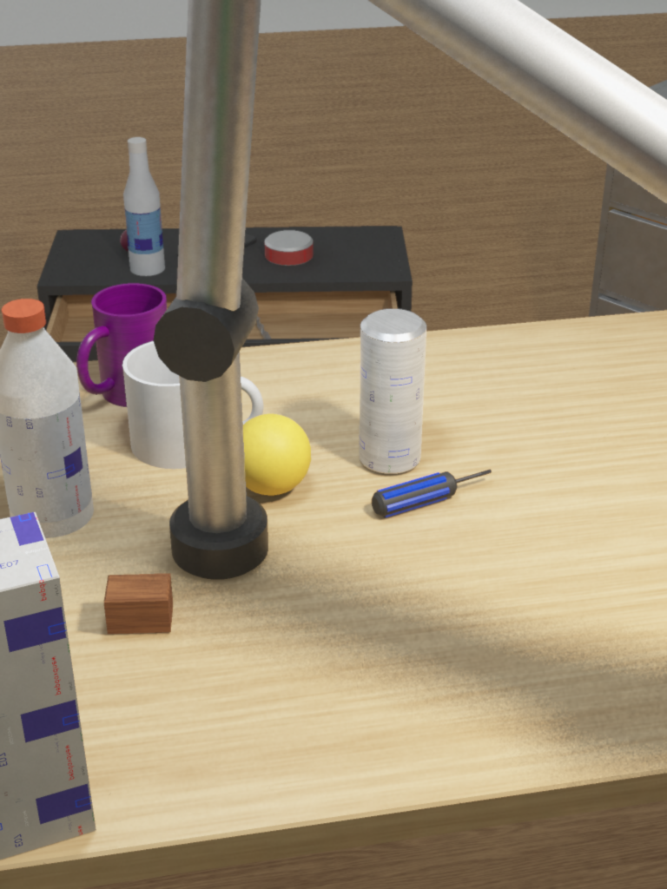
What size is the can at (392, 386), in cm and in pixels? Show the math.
Real span ≈ 13.9 cm
Edge pixels: (391, 474), (393, 309)
Span in the image = sqrt((393 - 391)^2 + (474 - 309)^2) = 165 px
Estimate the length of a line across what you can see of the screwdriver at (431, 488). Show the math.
Real span ≈ 2.3 cm
Edge pixels: (427, 475), (435, 502)
Span in the image = sqrt((435 - 427)^2 + (502 - 475)^2) = 28 px
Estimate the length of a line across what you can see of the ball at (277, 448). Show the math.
Real span ≈ 6.5 cm
Edge pixels: (277, 414), (277, 494)
Span in the image = 494 - 414 = 80 px
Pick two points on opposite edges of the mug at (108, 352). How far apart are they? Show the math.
Real span ≈ 11.3 cm
Edge pixels: (92, 393), (137, 284)
Span in the image = sqrt((137 - 92)^2 + (393 - 284)^2) = 118 px
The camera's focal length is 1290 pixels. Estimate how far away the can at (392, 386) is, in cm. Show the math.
Distance = focal length * real span / span in the image = 1290 * 13.9 / 165 = 108.7 cm
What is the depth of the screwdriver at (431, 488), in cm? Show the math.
Distance = focal length * real span / span in the image = 1290 * 2.3 / 28 = 106.0 cm
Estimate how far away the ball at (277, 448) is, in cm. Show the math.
Distance = focal length * real span / span in the image = 1290 * 6.5 / 80 = 104.8 cm
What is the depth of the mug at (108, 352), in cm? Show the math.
Distance = focal length * real span / span in the image = 1290 * 11.3 / 118 = 123.5 cm
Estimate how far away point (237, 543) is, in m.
0.961
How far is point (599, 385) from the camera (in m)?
1.222
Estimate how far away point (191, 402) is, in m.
0.911
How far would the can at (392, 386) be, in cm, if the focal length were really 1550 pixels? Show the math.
Distance = focal length * real span / span in the image = 1550 * 13.9 / 165 = 130.6 cm
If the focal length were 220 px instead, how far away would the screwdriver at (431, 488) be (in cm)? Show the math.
Distance = focal length * real span / span in the image = 220 * 2.3 / 28 = 18.1 cm
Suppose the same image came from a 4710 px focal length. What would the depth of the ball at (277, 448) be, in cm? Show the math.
Distance = focal length * real span / span in the image = 4710 * 6.5 / 80 = 382.7 cm
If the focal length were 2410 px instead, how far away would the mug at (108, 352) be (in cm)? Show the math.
Distance = focal length * real span / span in the image = 2410 * 11.3 / 118 = 230.8 cm
